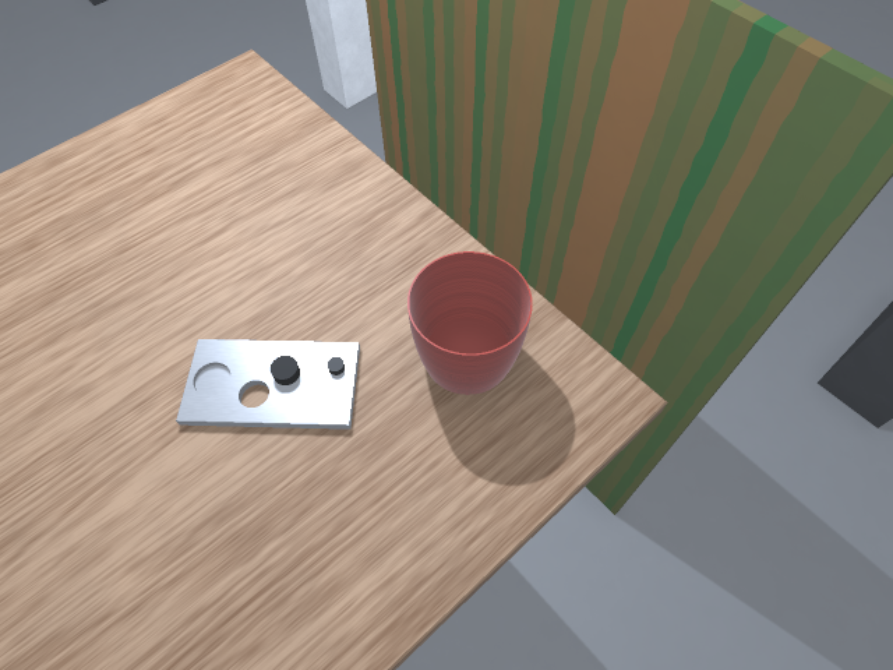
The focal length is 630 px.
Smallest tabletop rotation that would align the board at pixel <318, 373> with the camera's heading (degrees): 87°
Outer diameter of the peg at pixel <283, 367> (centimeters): 2.8cm
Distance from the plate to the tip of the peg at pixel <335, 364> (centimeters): 0.9cm
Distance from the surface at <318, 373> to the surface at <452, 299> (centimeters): 15.9cm
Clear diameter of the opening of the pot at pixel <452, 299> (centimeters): 11.2cm
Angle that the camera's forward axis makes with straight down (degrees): 31°
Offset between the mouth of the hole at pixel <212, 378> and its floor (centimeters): 0.6cm
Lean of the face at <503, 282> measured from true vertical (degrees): 3°
